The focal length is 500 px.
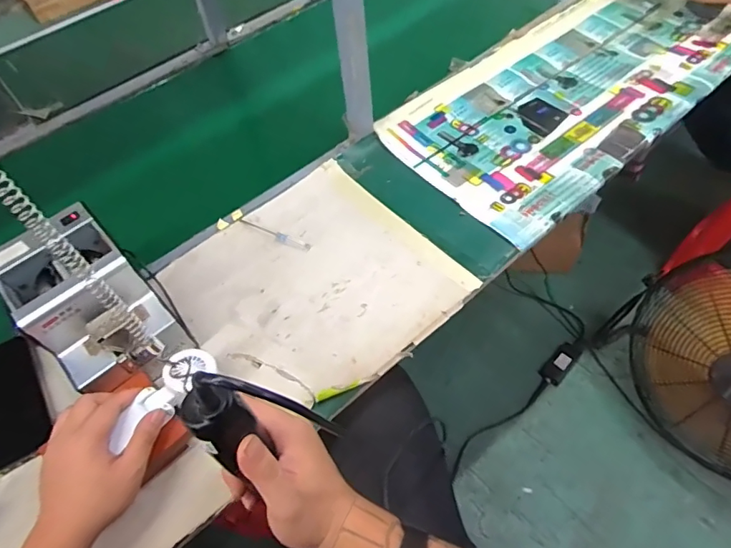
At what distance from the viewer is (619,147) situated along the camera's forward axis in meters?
0.80

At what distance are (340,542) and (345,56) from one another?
617 mm

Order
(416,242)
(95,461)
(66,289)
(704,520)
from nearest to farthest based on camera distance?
1. (95,461)
2. (66,289)
3. (416,242)
4. (704,520)

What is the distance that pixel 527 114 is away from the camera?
0.85 m

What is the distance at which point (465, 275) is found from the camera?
0.67 meters

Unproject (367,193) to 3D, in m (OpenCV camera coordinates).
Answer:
(0.004, -0.126, 0.779)

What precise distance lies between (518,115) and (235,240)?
1.704 ft

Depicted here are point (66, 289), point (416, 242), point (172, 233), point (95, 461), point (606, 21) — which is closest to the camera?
point (95, 461)

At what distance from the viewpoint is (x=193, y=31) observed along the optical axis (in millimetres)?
1460

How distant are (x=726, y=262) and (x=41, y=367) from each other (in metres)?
1.38

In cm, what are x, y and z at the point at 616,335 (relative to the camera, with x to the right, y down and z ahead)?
(73.3, 17.8, 144.2)

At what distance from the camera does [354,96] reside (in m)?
0.77

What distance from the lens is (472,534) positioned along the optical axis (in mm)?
1251

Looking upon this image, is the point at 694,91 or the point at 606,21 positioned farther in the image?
the point at 606,21

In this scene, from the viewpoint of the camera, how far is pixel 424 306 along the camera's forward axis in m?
0.65

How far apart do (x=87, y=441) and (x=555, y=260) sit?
1.25 metres

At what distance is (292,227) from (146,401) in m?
0.32

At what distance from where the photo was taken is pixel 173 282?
0.71 m

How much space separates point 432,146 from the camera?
830 mm

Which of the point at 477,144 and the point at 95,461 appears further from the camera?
the point at 477,144

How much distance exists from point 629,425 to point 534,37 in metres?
0.98

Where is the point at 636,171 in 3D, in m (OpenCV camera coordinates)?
(0.974, -0.369, 1.774)
